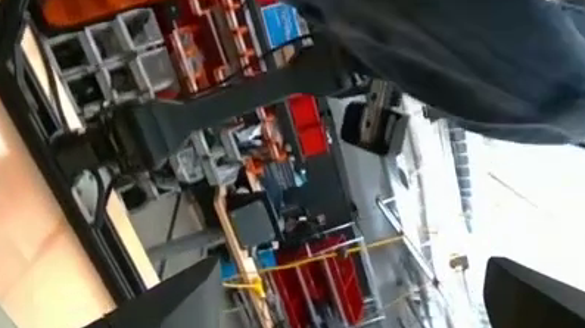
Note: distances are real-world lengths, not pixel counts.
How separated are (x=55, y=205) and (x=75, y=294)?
0.12 metres

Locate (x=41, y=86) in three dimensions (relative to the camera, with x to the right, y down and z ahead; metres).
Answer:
(-0.331, -0.102, 0.643)

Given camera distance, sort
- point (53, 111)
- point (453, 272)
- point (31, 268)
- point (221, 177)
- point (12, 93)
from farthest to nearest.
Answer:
point (453, 272) > point (221, 177) > point (53, 111) > point (12, 93) > point (31, 268)

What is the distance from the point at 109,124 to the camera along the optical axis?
0.58 m

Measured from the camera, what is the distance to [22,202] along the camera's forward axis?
0.52 meters

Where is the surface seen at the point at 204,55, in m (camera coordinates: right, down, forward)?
(-0.420, -0.516, 2.322)

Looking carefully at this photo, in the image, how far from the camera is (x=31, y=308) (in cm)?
46.4

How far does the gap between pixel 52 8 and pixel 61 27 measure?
10.8cm

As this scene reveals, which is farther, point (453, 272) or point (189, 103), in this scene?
point (453, 272)

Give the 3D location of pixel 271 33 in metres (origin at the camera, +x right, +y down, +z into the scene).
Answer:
(-0.092, -0.597, 2.229)

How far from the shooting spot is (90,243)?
0.62 m

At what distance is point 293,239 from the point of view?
5.54 meters

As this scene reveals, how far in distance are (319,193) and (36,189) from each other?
5.17 meters

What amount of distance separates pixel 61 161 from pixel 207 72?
1801mm

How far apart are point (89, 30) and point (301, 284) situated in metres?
4.25

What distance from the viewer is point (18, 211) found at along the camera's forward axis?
507 millimetres

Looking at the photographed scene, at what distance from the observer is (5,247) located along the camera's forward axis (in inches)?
18.18

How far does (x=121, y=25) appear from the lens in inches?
83.02

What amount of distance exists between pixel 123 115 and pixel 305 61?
23.5 centimetres

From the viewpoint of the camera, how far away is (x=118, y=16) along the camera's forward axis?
2.11 meters

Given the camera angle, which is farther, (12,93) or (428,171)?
(428,171)

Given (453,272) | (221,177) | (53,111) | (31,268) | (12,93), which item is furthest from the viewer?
(453,272)

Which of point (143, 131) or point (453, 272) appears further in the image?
point (453, 272)
